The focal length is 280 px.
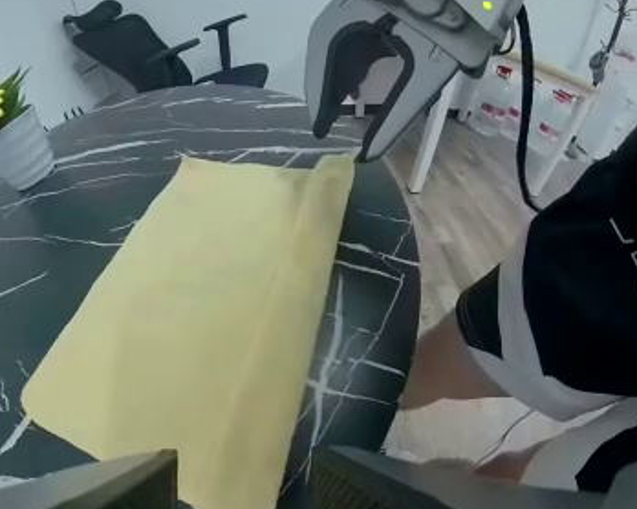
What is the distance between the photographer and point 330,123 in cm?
22.3

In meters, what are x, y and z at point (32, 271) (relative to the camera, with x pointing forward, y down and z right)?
(0.172, 0.001, -0.264)

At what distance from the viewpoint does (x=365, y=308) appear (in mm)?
181

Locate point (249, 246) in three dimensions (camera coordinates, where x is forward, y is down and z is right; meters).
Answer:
(0.207, -0.007, -0.051)

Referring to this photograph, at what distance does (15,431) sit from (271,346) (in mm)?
191

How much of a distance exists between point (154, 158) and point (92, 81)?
1.56 meters

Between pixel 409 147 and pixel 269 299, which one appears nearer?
pixel 269 299

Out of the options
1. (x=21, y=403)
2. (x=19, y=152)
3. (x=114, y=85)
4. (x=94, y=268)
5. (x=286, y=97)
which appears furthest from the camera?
(x=114, y=85)

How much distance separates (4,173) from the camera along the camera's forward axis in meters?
0.23

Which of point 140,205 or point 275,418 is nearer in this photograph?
point 275,418

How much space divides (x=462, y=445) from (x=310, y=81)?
1.00m

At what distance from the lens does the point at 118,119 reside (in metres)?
0.39

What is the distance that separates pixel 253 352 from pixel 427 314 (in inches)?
39.19

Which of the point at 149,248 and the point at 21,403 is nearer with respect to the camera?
the point at 21,403

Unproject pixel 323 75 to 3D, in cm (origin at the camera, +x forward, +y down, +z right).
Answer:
(20.7, -13.7, 0.9)

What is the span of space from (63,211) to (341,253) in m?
0.30

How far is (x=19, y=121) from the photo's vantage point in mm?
217

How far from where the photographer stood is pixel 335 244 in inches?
8.36

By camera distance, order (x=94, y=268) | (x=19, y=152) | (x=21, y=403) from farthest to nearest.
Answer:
1. (x=19, y=152)
2. (x=94, y=268)
3. (x=21, y=403)

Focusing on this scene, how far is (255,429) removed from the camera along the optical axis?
0.12 metres

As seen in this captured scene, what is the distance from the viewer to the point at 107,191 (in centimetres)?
25.2

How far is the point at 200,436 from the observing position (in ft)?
0.38

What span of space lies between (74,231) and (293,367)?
0.25 m
